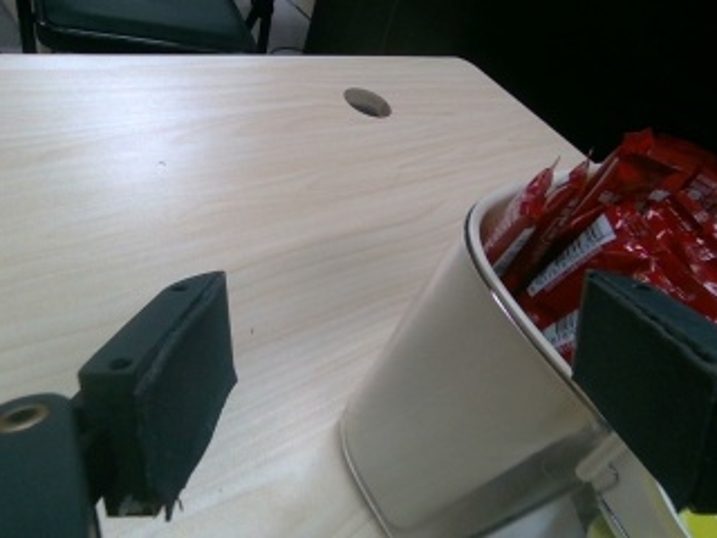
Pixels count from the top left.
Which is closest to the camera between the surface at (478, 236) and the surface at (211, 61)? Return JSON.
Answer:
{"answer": "surface at (478, 236)"}
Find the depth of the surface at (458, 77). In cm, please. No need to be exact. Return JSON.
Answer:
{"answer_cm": 60}
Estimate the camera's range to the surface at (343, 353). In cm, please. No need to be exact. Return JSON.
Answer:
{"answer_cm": 27}
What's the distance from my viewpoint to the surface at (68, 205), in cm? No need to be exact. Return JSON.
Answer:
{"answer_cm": 27}
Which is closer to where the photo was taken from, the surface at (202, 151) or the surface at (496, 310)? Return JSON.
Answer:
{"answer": "surface at (496, 310)"}
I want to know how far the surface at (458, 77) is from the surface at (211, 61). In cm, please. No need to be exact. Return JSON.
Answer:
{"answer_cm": 32}
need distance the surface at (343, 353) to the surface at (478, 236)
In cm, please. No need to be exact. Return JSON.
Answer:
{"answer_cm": 14}
